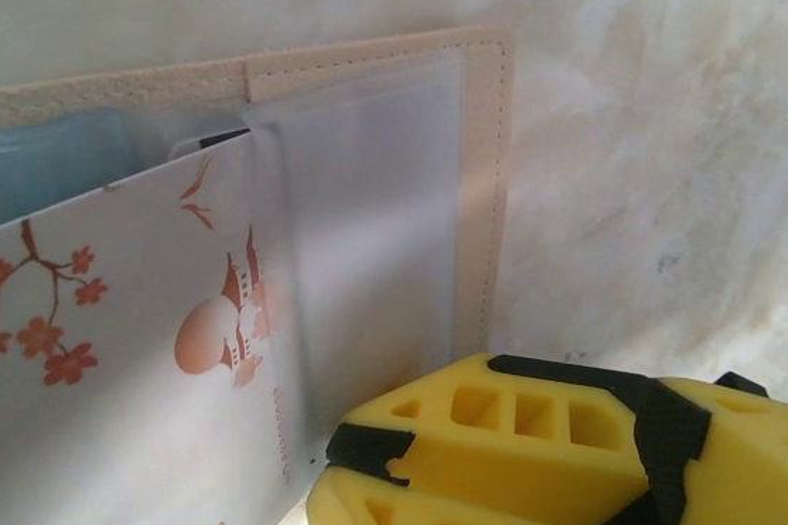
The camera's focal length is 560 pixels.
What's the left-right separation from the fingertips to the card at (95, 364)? left 1.5 in
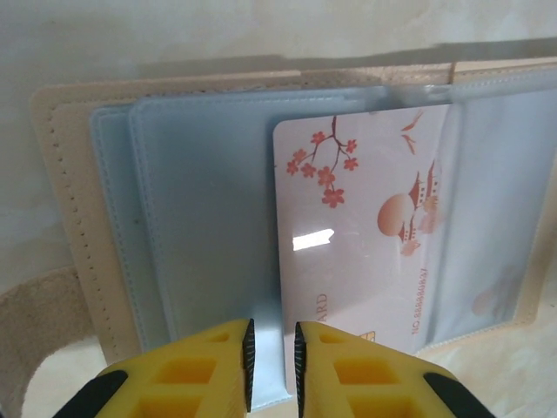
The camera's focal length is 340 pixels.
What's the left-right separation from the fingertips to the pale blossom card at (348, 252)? right 0.8 in
